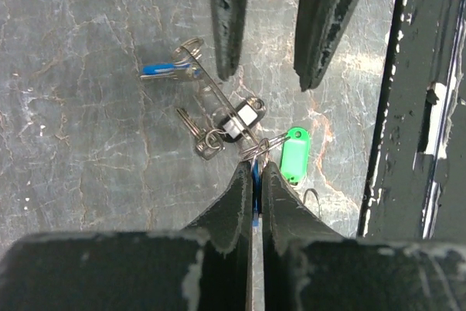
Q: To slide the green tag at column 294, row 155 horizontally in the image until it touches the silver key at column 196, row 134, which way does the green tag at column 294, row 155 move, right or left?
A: left
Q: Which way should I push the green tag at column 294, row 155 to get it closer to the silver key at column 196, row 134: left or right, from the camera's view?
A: left
